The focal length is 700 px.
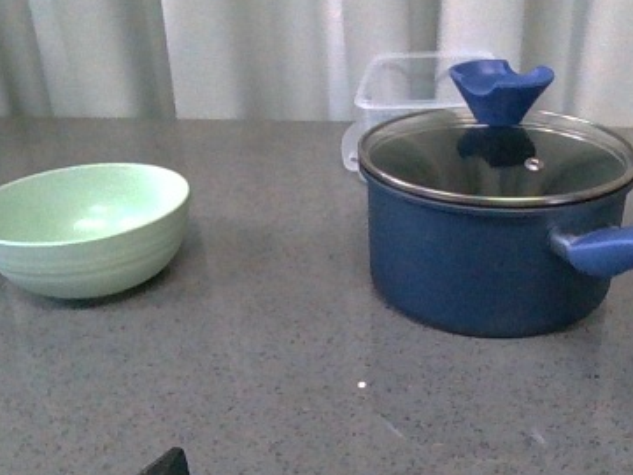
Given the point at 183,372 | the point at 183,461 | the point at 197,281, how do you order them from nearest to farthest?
the point at 183,461
the point at 183,372
the point at 197,281

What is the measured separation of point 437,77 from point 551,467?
0.563 m

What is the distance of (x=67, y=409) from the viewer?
37.2 cm

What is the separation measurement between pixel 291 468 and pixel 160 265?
201 millimetres

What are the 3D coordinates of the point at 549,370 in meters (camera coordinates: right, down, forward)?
(0.129, 0.073, 0.369)

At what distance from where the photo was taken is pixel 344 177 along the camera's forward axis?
66.2 centimetres

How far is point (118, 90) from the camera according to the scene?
87.5 centimetres

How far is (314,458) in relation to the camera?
1.058ft

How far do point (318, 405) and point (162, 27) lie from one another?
2.013 feet

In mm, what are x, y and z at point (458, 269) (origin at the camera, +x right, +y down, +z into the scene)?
(80, 18, 387)

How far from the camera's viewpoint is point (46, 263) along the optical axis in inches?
16.93

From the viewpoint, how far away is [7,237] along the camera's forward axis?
0.485m

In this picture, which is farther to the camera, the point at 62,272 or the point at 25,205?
the point at 25,205

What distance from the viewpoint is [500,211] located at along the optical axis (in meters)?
0.362

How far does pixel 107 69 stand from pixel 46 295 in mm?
469

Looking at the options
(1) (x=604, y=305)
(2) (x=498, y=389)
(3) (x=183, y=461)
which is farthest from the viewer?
(1) (x=604, y=305)

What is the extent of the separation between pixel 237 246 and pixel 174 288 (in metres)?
0.072

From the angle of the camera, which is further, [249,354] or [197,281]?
[197,281]

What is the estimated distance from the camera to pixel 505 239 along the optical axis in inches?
14.53

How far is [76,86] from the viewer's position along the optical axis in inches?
34.64

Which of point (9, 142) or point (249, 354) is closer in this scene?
point (249, 354)

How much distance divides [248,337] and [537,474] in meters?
0.193

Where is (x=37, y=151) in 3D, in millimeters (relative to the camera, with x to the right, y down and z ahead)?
(-287, -87, 779)
